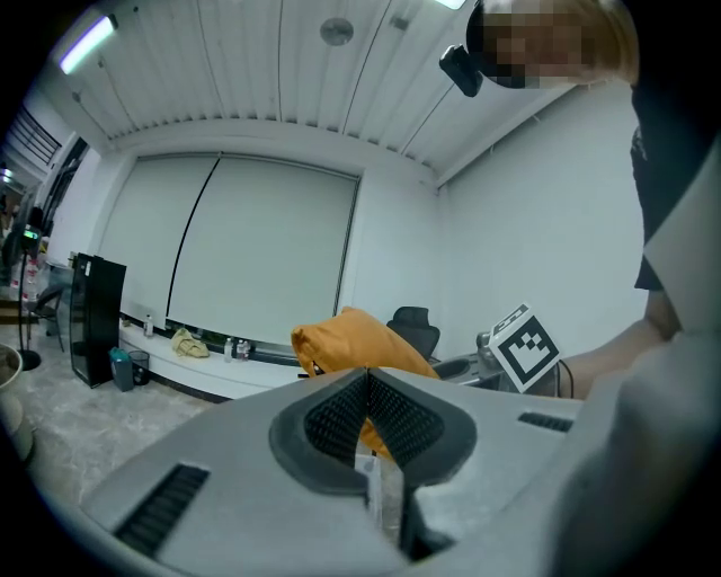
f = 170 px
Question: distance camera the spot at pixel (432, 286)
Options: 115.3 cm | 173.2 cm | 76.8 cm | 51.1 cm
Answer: 173.2 cm

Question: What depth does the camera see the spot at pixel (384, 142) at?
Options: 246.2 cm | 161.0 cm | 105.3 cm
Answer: 161.0 cm

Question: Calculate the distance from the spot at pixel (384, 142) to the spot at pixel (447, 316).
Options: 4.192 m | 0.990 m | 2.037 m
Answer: 2.037 m

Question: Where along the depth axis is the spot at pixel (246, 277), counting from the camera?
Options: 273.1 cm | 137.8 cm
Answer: 137.8 cm

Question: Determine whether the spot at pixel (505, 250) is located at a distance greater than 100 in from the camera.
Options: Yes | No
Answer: No

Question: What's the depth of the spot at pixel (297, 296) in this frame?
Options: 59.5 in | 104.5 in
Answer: 59.5 in

